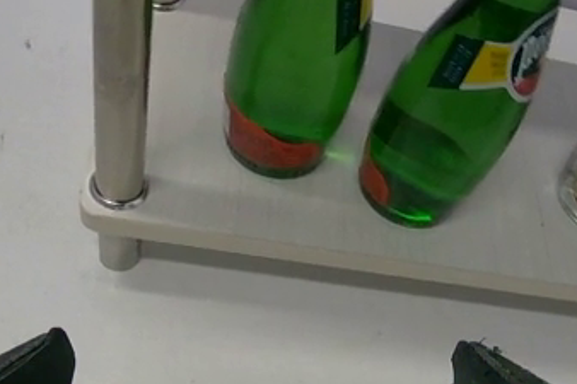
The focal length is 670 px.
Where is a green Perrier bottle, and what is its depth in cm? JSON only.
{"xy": [453, 108], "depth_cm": 30.6}
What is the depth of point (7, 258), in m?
0.386
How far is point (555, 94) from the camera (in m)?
0.469
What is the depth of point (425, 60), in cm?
30.6
